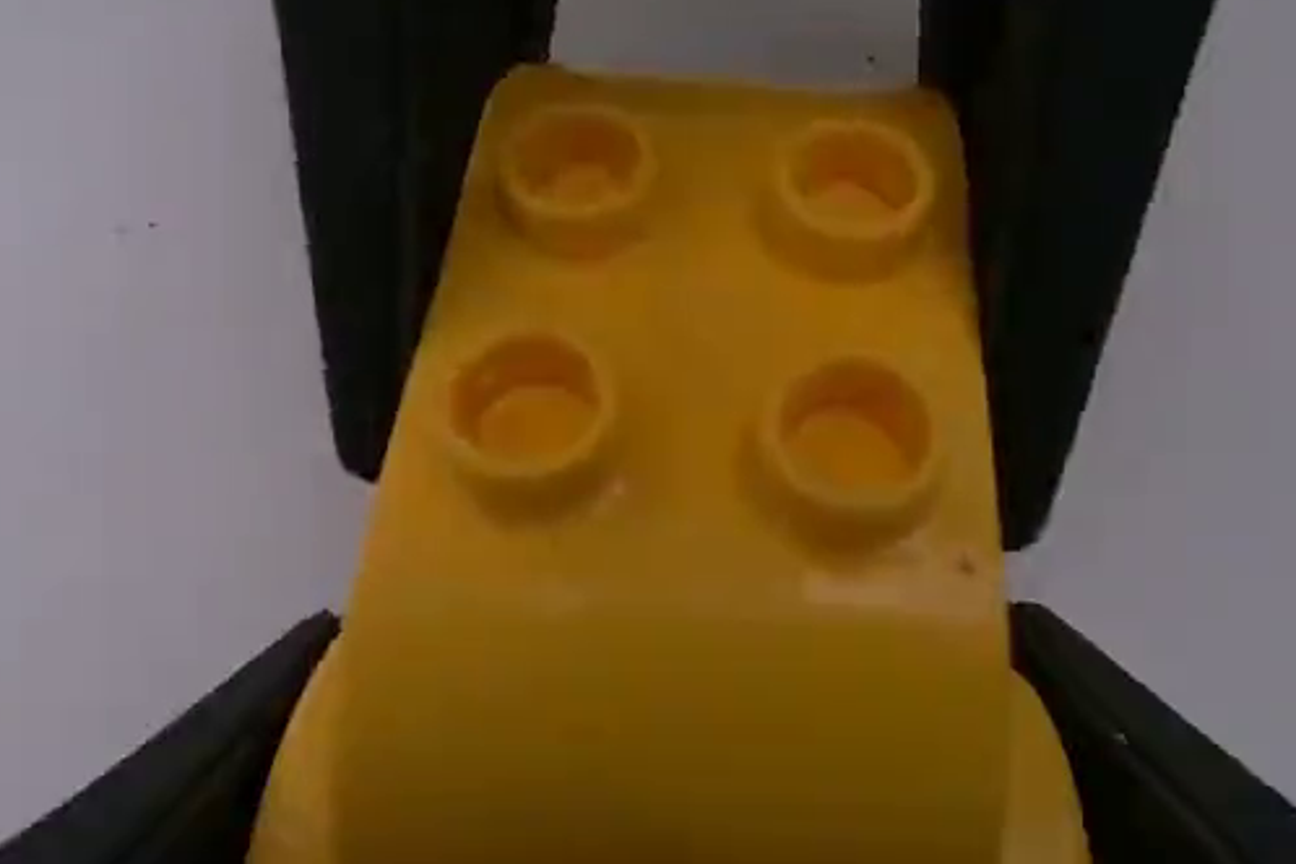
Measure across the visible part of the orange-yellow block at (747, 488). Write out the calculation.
True span ≈ 3.6 cm
Opposite edges: (381, 485), (992, 491)
Apparent span = sqrt((992 - 381)^2 + (491 - 485)^2) = 611 px
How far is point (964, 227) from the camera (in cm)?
7.1
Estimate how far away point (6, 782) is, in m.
0.10
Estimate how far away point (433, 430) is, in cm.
6.0
